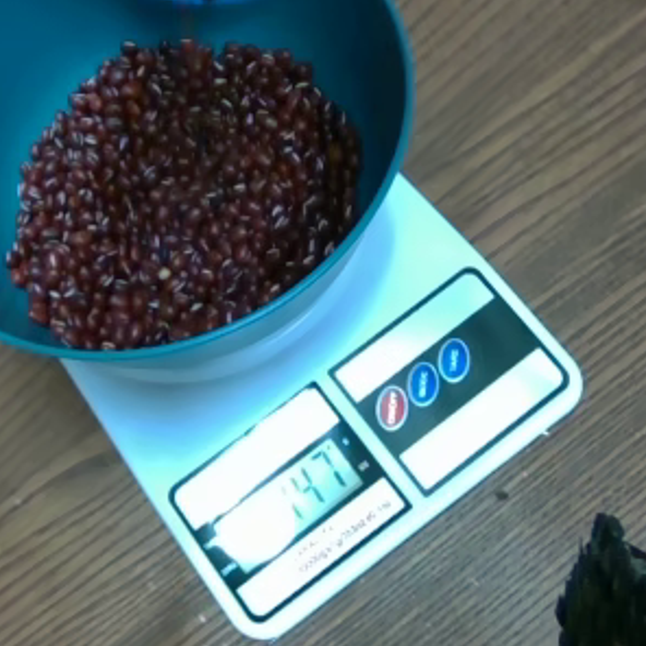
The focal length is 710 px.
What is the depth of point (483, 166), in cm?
30.2
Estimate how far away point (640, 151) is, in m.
0.29
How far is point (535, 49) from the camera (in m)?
0.32
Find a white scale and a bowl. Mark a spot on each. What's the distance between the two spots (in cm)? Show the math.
White scale: at (302, 452), depth ≈ 25.5 cm
Bowl: at (36, 20), depth ≈ 26.3 cm
Difference in the image plane ≈ 18.7 cm
Depth difference = 26.3 − 25.5 = 0.8 cm
Straight-line distance = √(difference in the image plane² + depth difference²) = √(18.7² + 0.8²) = 18.7 cm
